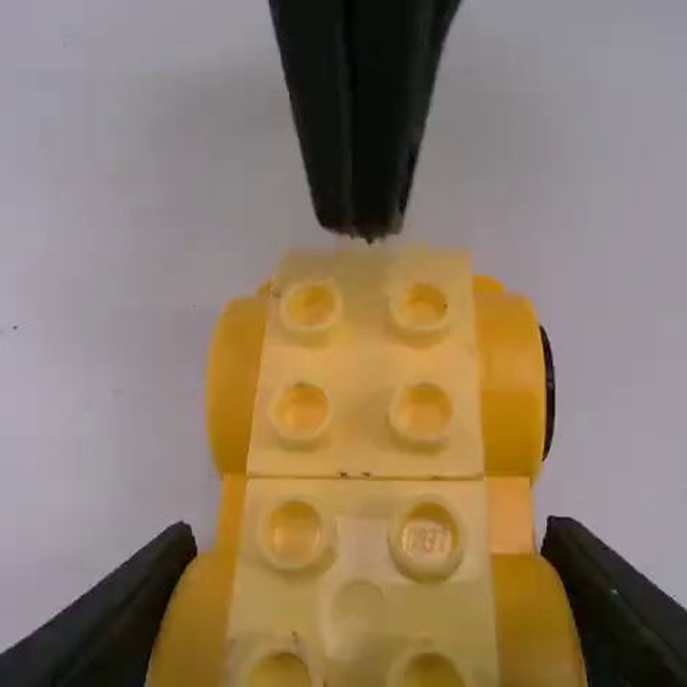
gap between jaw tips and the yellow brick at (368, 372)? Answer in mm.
Approx. 36 mm
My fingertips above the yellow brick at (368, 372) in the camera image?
No
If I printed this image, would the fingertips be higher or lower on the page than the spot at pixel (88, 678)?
Higher
